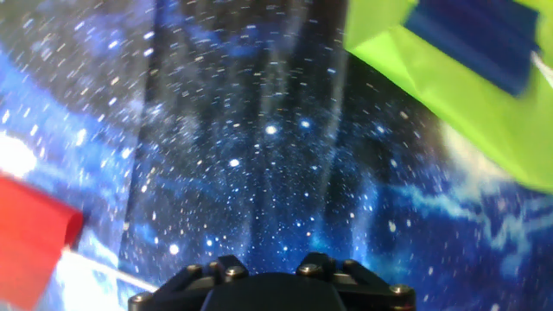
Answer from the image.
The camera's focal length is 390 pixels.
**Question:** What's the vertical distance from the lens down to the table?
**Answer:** 42.4 cm

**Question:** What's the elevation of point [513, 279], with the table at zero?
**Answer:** 0.0 cm

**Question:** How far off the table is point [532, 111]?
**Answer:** 1.5 cm

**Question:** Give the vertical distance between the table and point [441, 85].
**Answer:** 3.0 cm

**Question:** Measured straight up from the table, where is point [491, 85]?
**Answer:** 1.9 cm

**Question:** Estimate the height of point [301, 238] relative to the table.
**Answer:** 0.0 cm

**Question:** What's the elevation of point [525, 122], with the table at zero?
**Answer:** 1.7 cm

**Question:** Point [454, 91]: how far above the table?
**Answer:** 3.1 cm

